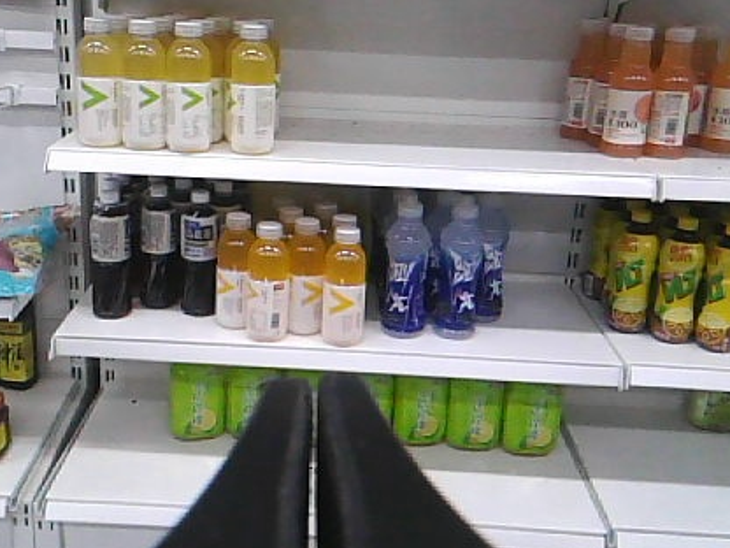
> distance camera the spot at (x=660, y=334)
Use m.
1.46
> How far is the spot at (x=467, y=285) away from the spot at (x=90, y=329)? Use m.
0.61
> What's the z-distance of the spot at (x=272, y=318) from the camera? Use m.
1.35
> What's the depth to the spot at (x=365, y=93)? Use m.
1.54
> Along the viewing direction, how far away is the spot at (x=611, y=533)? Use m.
1.43
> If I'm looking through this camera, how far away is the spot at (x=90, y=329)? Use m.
1.38
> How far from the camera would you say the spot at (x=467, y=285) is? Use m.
1.40
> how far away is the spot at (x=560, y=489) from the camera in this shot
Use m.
1.51
